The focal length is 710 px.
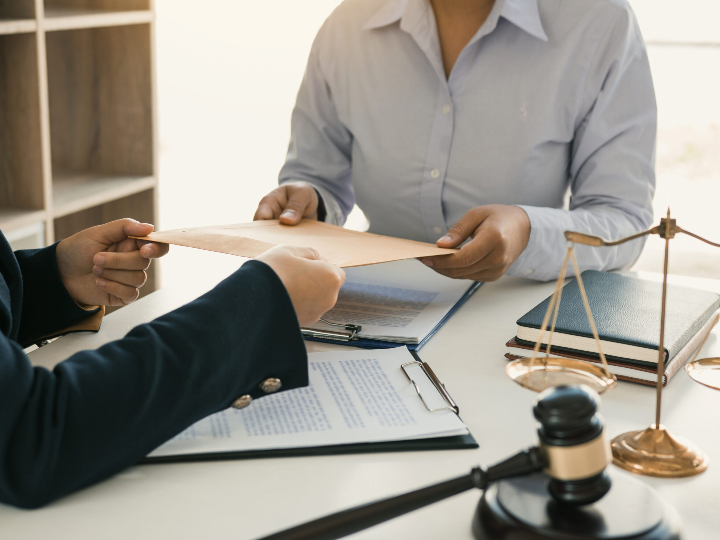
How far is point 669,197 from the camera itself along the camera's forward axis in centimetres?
390

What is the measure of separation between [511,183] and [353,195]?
1.53ft

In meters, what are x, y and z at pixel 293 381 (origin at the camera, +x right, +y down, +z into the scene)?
(-0.07, 0.12, 0.77)

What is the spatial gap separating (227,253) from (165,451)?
33 centimetres

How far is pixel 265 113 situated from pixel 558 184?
10.6ft

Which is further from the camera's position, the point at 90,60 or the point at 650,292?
the point at 90,60

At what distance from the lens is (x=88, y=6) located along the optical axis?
7.52 ft

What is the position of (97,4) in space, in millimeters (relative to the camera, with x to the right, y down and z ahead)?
(-846, -856, 2297)

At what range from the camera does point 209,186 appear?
4445mm

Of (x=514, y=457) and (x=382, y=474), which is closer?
(x=514, y=457)

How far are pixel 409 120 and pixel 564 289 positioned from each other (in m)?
0.63

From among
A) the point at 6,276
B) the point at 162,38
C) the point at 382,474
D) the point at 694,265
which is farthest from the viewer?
the point at 162,38

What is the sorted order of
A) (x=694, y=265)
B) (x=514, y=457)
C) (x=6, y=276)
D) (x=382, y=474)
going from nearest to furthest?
(x=514, y=457) → (x=382, y=474) → (x=6, y=276) → (x=694, y=265)

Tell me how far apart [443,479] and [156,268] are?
206 centimetres

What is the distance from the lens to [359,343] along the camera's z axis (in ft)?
3.32

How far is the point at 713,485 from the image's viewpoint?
27.2 inches

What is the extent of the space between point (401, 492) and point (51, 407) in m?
0.33

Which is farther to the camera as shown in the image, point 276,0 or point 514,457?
point 276,0

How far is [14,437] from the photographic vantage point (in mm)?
615

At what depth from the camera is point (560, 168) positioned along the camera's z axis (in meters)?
1.54

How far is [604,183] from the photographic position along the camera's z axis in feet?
4.64

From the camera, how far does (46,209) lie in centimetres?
195

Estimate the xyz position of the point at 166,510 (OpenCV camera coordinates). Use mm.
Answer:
(-174, 217, 643)
